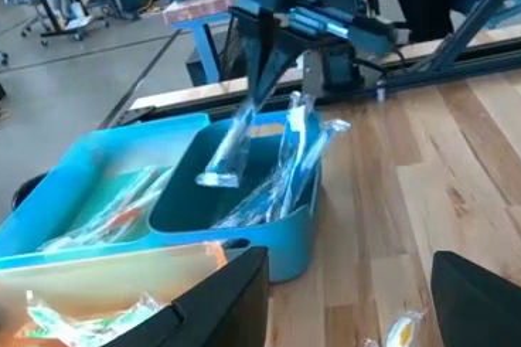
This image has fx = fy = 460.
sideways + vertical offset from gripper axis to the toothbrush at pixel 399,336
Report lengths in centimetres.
right: 5.6, then down: 15.9
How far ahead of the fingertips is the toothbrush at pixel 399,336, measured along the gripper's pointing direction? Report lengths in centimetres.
19.1
